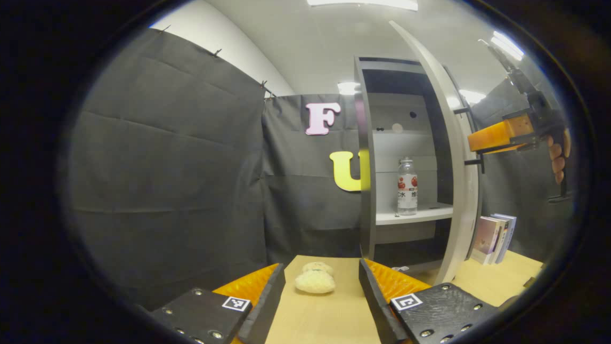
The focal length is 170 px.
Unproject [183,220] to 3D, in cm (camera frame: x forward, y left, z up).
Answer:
(66.7, 61.8, -26.8)

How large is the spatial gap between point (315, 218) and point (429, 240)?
76.9cm

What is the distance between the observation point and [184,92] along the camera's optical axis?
27.96 inches

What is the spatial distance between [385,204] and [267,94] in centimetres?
164.8

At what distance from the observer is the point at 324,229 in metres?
1.13

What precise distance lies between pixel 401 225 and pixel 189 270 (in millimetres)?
1125

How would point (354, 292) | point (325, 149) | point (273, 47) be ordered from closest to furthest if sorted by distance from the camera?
point (354, 292)
point (325, 149)
point (273, 47)

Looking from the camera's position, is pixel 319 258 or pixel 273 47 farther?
pixel 273 47

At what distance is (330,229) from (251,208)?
575 mm

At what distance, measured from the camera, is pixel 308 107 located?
1.38 meters

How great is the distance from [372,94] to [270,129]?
2.872 feet

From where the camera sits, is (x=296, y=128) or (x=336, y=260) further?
(x=296, y=128)

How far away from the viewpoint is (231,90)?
1.09 metres

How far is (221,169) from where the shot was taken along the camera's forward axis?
962 millimetres

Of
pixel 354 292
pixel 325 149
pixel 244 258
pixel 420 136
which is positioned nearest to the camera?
pixel 354 292

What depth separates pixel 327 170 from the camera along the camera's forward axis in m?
1.22

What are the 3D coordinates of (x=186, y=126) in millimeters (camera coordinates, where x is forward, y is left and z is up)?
(754, 666, 286)

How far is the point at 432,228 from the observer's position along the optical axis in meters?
0.67

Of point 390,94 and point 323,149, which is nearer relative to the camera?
point 390,94

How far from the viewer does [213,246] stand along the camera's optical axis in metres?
0.78

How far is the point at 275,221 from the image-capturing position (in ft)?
3.97

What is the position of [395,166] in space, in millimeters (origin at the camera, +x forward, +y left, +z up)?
(763, -445, 34)

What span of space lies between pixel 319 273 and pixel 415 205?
1.553 feet
